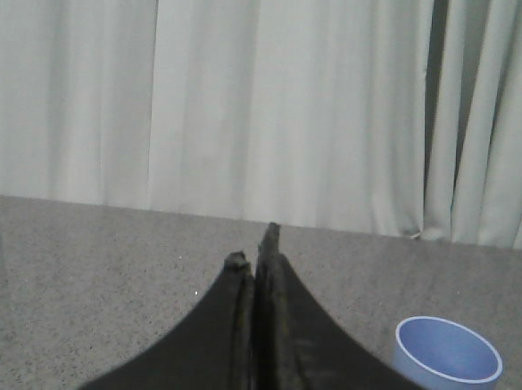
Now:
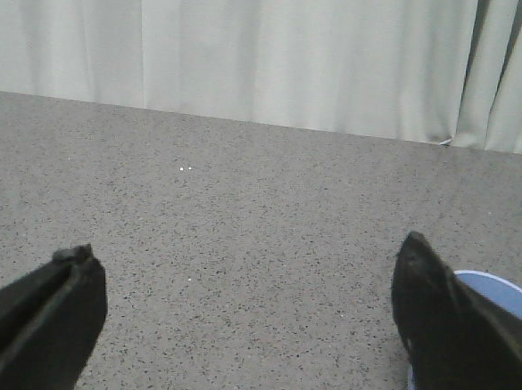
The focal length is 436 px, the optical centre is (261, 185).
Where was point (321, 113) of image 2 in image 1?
[304, 211]
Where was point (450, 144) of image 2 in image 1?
[420, 238]
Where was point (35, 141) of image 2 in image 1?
[50, 236]
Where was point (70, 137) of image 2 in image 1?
[81, 233]
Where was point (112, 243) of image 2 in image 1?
[119, 317]
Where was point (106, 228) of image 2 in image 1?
[113, 305]
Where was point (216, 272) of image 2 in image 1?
hidden
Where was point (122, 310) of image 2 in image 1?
hidden
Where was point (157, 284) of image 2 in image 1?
hidden
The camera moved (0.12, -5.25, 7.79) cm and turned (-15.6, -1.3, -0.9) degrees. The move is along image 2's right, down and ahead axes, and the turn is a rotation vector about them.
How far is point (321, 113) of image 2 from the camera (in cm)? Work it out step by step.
Same point in image 1: (304, 211)
Lens distortion: small
Corrected for the turn = (304, 211) rotated by (15.6, 1.3, 0.9) degrees = (316, 92)
Disparity in y = 92 − 113 = -21 px
Pixels from centre = 92 − 185 = -93 px
Depth = (focal length × move down − pixels from centre × move ahead) / disparity = (436 × (-5.25) − (-93) × 7.79) / (-21) = (-2289 − (-724.47)) / (-21) = -1564.53 / (-21) = 74.5 cm
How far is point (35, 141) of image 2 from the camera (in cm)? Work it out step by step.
Same point in image 1: (50, 236)
Lens distortion: small
Corrected for the turn = (50, 236) rotated by (15.6, 1.3, 0.9) degrees = (61, 113)
Disparity in y = 113 − 141 = -28 px
Pixels from centre = 113 − 185 = -72 px
Depth = (focal length × move down − pixels from centre × move ahead) / disparity = (436 × (-5.25) − (-72) × 7.79) / (-28) = (-2289 − (-560.88)) / (-28) = -1728.12 / (-28) = 61.7 cm
